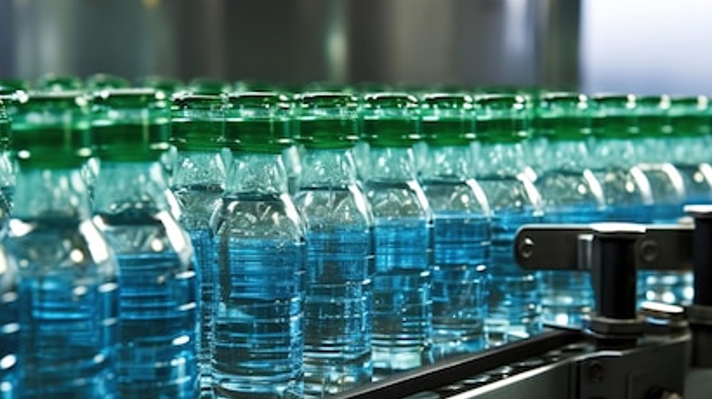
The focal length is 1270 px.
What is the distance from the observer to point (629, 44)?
527 cm

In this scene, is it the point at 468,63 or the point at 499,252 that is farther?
the point at 468,63

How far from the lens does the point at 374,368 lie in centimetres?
126

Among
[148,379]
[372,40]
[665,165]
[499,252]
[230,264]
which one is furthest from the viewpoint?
[372,40]

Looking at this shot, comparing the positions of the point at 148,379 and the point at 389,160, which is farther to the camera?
the point at 389,160

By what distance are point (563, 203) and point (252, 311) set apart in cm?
64

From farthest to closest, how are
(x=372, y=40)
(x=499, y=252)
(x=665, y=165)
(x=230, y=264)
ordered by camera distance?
(x=372, y=40)
(x=665, y=165)
(x=499, y=252)
(x=230, y=264)

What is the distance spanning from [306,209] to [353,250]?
6cm

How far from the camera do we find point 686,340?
1.53 meters

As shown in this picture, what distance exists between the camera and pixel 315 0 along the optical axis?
3.99 m

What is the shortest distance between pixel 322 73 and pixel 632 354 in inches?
108

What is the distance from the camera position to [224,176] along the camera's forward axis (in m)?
1.22

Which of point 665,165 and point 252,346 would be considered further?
point 665,165

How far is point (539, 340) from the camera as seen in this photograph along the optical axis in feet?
4.64

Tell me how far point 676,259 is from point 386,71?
101 inches

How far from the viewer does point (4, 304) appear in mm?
829

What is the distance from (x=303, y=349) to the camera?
118cm

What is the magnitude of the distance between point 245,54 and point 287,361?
2906mm

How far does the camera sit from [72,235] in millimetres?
898

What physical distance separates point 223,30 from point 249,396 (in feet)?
9.53

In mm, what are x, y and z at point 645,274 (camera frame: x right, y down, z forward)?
(403, 105, 1773)

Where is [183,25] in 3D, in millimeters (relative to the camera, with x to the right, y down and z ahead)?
(-522, -527, 3831)

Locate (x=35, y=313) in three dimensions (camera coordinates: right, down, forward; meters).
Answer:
(-0.23, 0.08, 0.89)
